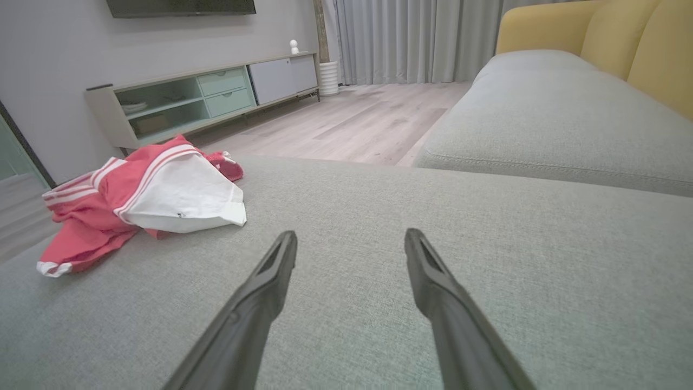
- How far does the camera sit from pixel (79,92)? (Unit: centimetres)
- About 153.0 cm from the camera.
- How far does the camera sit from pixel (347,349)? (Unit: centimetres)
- About 16.8 cm from the camera.
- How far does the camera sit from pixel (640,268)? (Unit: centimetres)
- About 18.7 cm from the camera.
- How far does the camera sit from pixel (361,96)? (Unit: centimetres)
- About 299.8 cm from the camera.
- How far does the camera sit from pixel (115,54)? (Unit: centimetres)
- About 164.3 cm from the camera.
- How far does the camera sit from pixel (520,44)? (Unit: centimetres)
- About 210.7 cm from the camera.
